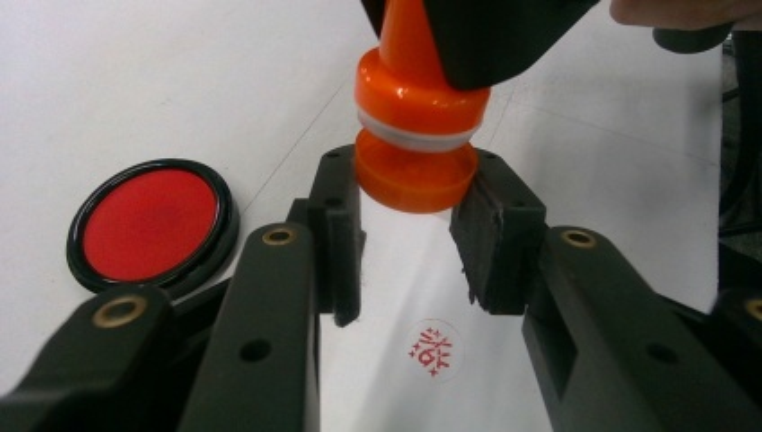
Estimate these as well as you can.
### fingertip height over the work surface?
~6.5 cm

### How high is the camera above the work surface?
~15.3 cm

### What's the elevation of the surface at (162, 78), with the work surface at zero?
~0.0 cm

